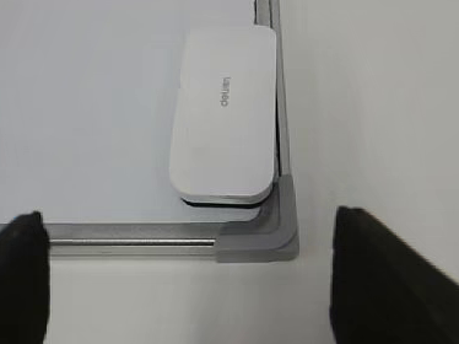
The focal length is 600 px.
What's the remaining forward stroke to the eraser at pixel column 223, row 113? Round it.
10 inches.
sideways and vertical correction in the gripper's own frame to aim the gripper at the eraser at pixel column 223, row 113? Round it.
You'd move 1 inch to the right and 3 inches down.
